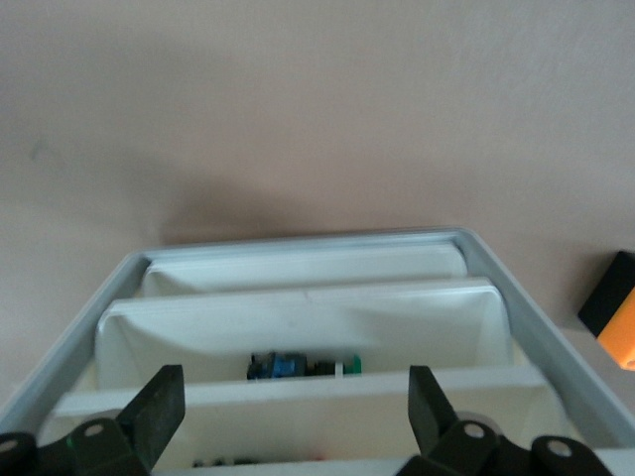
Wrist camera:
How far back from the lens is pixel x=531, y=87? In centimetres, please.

26.7 centimetres

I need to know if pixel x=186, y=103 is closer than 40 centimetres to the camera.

yes

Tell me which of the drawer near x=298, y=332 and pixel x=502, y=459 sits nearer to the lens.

pixel x=502, y=459

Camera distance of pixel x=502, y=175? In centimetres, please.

29.7 centimetres

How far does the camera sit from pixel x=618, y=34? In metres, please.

0.250 metres

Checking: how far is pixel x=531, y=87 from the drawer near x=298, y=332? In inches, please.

9.2 inches

